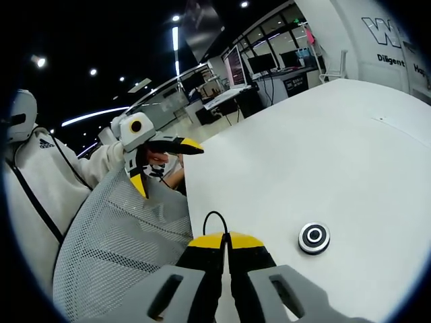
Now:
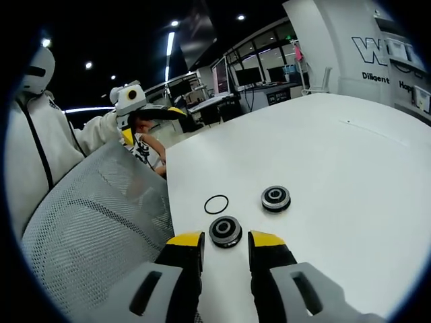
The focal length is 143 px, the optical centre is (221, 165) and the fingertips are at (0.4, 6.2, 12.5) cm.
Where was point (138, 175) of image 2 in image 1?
[153, 199]
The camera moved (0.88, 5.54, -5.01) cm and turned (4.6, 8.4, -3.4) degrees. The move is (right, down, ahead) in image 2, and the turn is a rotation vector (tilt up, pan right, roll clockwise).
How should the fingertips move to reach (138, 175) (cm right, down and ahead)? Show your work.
In image 1: (153, 199)
Lens distortion: noticeable, but triangulation still works here
With the camera's turn undone = (153, 199) rotated by (-4.6, -8.4, 3.4) degrees = (121, 210)
Shift in y = 210 - 175 = 35 px
Pixels from centre = 210 - 165 = 45 px
Depth = (focal length * move down - pixels from centre * move ahead) / shift = (143 * 5.54 - 45 * (-5.01)) / 35 = (792.22 - (-225.45)) / 35 = 1017.67 / 35 = 29.1 cm
Right of the camera: about -19.4 cm
Down from the camera: about 2.4 cm
Offset = (right, down, depth) - fingertips = (-19.4, 2.4, 29.1) - (0.4, 6.2, 12.5) = (-19.8, -3.8, 16.6) cm
Between the fingers? no
